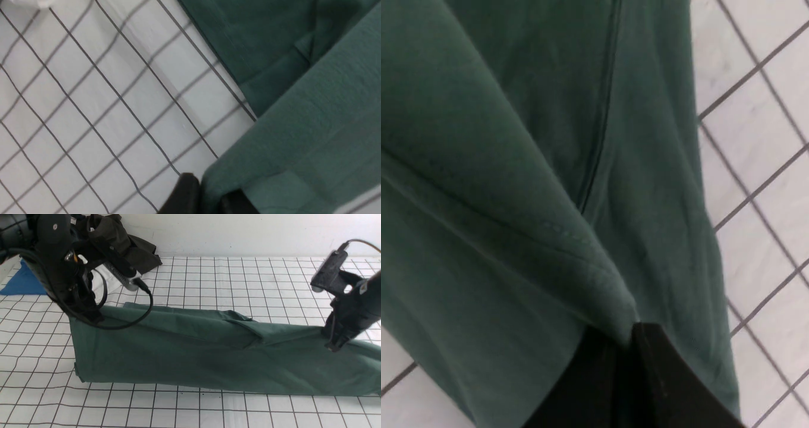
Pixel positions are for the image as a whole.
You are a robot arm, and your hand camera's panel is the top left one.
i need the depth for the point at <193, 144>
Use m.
0.308
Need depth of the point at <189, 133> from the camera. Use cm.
30.7
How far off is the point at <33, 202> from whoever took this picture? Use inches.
15.5
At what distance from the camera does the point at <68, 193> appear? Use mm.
374
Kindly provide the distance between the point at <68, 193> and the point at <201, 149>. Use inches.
6.6
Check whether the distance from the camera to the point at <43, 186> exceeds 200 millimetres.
yep
